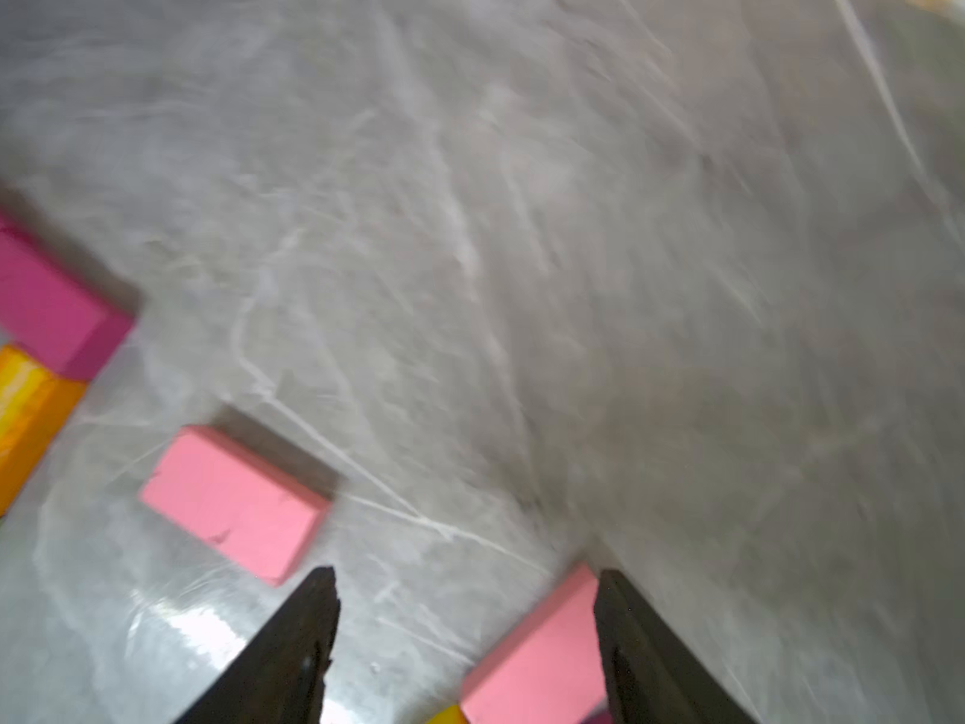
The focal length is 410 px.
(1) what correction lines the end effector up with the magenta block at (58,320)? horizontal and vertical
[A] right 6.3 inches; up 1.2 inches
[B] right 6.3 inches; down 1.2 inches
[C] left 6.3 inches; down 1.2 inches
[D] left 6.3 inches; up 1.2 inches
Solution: [D] left 6.3 inches; up 1.2 inches
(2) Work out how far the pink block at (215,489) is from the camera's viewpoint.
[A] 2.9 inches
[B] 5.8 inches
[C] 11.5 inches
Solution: [B] 5.8 inches
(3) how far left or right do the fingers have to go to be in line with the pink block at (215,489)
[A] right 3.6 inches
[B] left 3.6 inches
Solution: [B] left 3.6 inches
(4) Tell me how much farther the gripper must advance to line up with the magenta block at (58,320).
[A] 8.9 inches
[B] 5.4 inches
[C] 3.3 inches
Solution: [C] 3.3 inches
